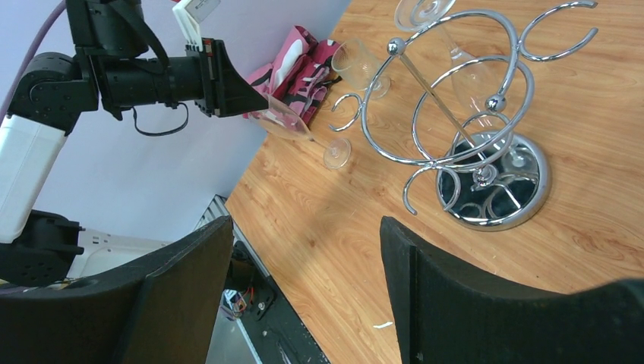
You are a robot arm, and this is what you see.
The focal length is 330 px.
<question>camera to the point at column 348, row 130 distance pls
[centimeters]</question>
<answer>The point at column 348, row 130 appears at a camera distance of 68.1 centimeters.</answer>
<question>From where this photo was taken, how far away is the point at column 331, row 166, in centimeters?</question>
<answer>The range from the camera to the point at column 331, row 166 is 67.7 centimeters.</answer>
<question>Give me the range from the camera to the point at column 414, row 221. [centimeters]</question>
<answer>In this image, the depth of the point at column 414, row 221 is roughly 51.5 centimeters.</answer>
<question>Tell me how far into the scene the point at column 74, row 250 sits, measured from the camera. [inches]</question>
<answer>The depth of the point at column 74, row 250 is 18.1 inches.</answer>
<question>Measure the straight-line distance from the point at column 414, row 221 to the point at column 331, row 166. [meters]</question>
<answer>The point at column 414, row 221 and the point at column 331, row 166 sit about 0.225 meters from each other.</answer>
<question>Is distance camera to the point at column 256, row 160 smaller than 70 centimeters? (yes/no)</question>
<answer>No</answer>
